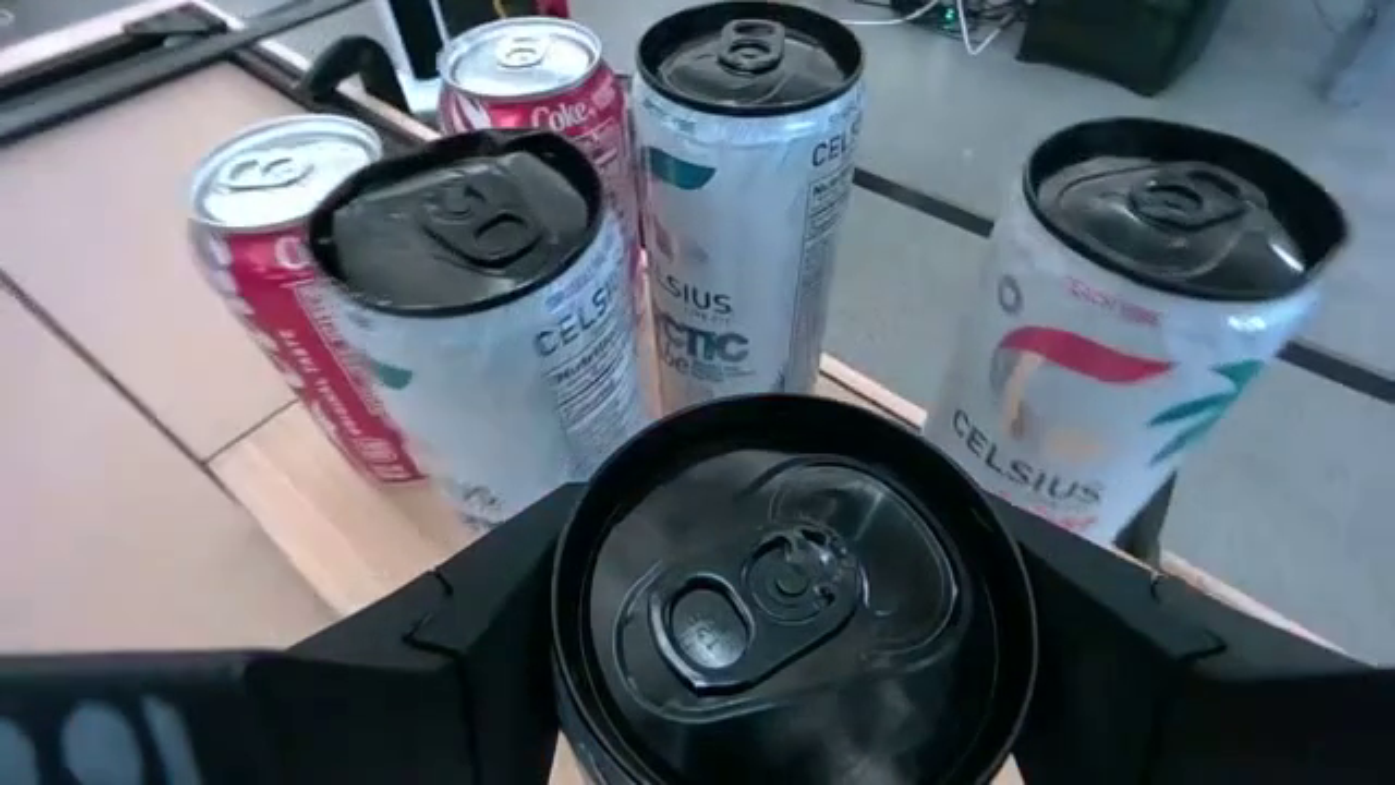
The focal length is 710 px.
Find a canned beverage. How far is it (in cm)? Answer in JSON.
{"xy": [264, 177], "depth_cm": 19.7}
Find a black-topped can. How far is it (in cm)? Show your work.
Location: (796, 618)
Opposite edges: (554, 589), (1029, 589)
Size in the image = 1029 - 554 = 475 px
Actual size ≈ 5.5 cm
Depth = focal length × actual size / size in the image = 710 × 5.5 / 475 = 8.2 cm
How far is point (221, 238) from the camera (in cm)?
18.7
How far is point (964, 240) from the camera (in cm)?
171.8
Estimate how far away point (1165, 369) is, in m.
0.121
